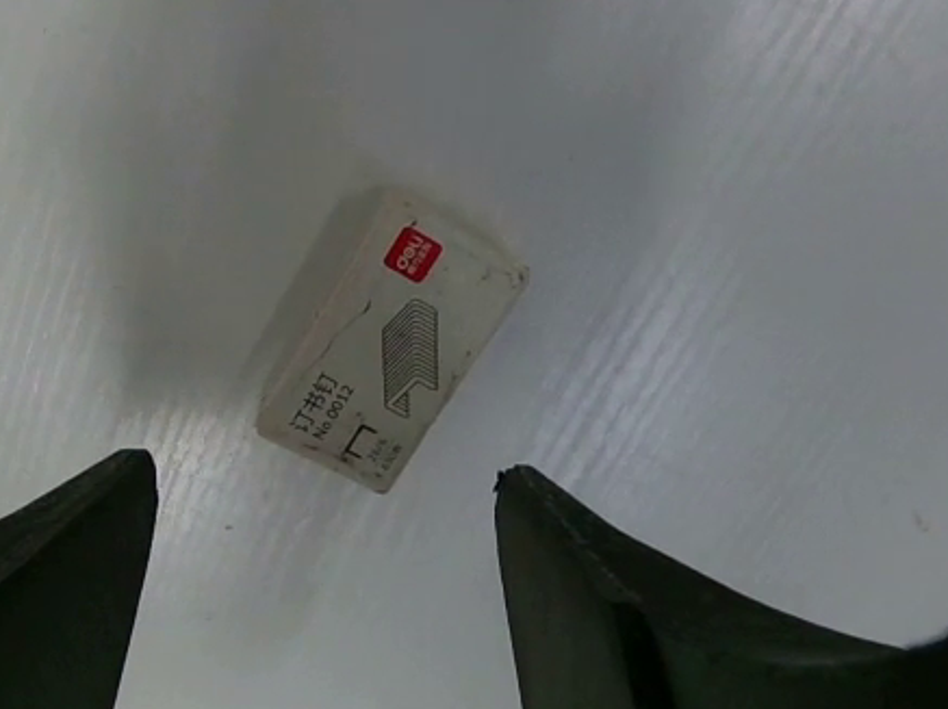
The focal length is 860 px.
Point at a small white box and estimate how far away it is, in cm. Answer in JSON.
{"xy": [406, 289], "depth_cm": 16.1}
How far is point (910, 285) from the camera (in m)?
0.178
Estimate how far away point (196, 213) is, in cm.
16.8
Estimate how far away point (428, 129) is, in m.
0.164
